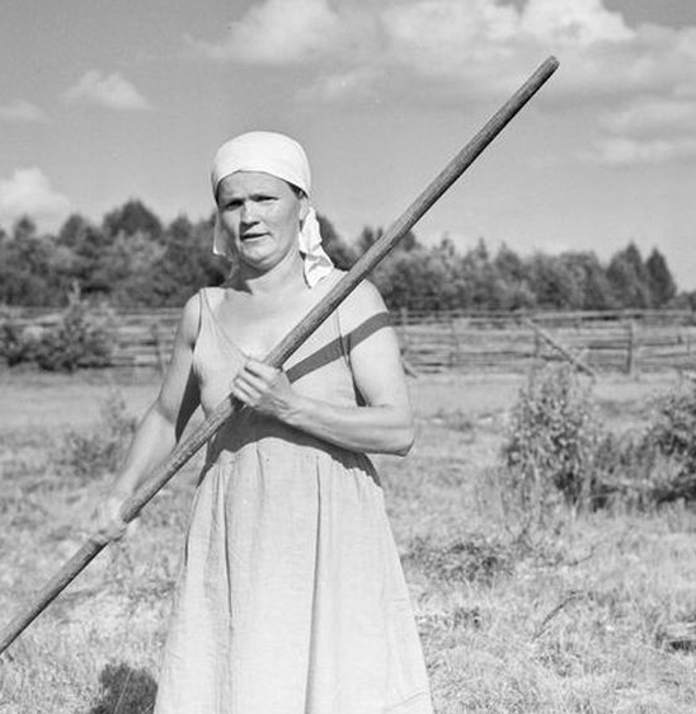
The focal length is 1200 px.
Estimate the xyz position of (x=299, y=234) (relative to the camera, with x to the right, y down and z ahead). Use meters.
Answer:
(-0.10, -0.26, 2.58)

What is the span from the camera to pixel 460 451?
9874mm

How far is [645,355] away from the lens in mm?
22617

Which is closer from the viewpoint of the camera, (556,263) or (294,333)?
(294,333)

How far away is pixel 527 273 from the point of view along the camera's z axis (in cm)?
4874

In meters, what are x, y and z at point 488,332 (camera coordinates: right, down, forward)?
(2.67, -0.47, 22.93)

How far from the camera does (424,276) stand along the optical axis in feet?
132

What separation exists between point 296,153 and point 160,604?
2.92 meters

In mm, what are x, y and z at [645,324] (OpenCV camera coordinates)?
(6269, -679, 25409)

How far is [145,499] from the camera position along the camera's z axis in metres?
2.44

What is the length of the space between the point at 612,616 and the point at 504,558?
31.7 inches

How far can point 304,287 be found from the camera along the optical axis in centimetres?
256

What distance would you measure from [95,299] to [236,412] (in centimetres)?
2930

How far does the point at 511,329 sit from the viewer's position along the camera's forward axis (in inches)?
922

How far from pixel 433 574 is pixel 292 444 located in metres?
2.95

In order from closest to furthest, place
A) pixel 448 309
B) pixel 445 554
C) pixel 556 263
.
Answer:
pixel 445 554
pixel 448 309
pixel 556 263

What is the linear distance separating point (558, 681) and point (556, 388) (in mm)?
3758

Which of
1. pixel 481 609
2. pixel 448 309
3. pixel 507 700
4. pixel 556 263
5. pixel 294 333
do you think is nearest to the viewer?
pixel 294 333

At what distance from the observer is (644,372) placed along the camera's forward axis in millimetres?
22308

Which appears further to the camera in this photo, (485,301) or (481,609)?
(485,301)

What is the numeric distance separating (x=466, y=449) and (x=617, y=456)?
7.60ft

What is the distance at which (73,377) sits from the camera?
21058 mm

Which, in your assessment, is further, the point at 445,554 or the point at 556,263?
the point at 556,263
